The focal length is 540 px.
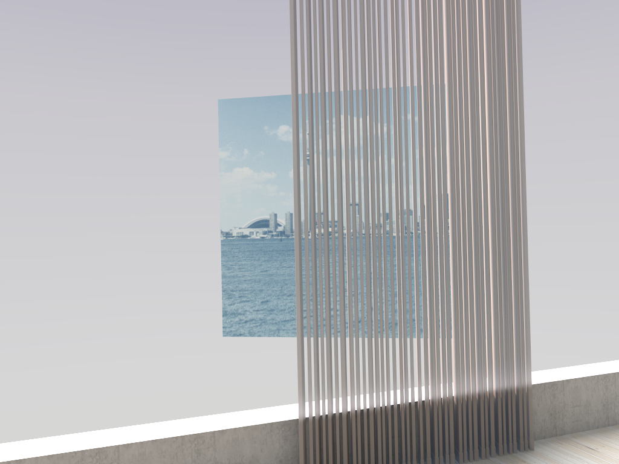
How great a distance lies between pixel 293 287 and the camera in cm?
3237

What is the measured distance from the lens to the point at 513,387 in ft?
7.73

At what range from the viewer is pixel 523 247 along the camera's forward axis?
242cm

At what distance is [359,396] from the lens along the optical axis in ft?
6.87

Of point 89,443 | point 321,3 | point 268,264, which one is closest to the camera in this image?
point 89,443

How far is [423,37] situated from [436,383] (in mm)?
1460

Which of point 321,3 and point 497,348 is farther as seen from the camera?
point 497,348

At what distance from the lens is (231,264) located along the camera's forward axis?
108 ft

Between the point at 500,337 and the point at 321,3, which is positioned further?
the point at 500,337

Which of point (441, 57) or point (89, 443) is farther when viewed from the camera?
point (441, 57)

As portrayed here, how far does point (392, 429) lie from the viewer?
7.33 feet

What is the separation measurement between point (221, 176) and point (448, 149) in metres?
31.6

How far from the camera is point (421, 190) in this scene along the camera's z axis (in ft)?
7.27

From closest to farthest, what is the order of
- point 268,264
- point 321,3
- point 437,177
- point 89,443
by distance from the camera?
point 89,443
point 321,3
point 437,177
point 268,264

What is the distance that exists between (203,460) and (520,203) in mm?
1730

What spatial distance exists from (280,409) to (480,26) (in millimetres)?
1850

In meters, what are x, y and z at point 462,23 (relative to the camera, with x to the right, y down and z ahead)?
(0.66, -0.90, 2.31)

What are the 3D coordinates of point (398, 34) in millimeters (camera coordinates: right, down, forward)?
(362, -810, 2194)

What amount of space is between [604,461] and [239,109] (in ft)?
106

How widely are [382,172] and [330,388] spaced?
2.86 ft

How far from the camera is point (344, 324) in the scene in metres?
2.11

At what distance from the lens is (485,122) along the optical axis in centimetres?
233

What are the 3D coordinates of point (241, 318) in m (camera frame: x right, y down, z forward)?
(-4.17, 5.32, 32.87)
